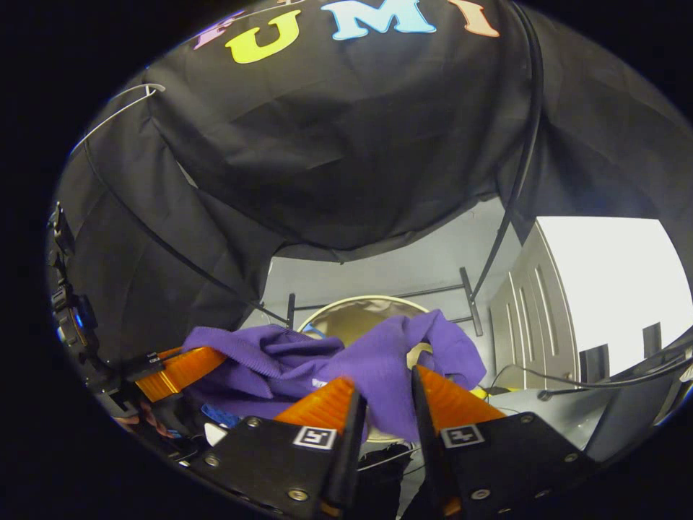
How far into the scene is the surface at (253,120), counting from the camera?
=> The surface at (253,120) sits about 67.0cm away.
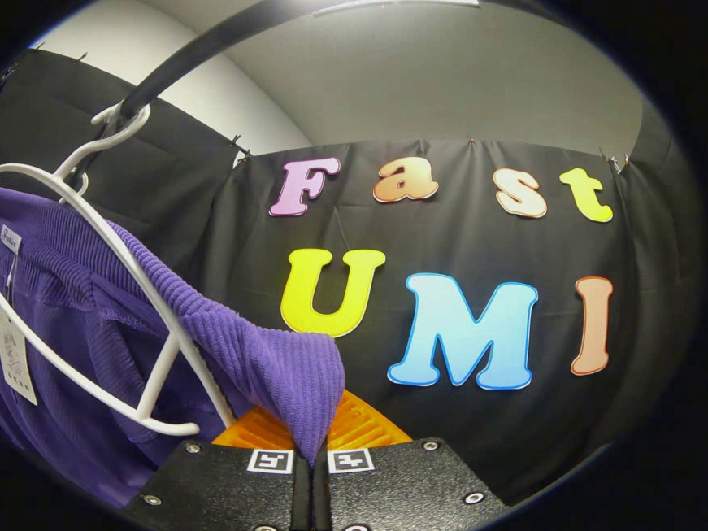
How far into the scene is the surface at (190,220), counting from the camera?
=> The surface at (190,220) sits about 102.8cm away.
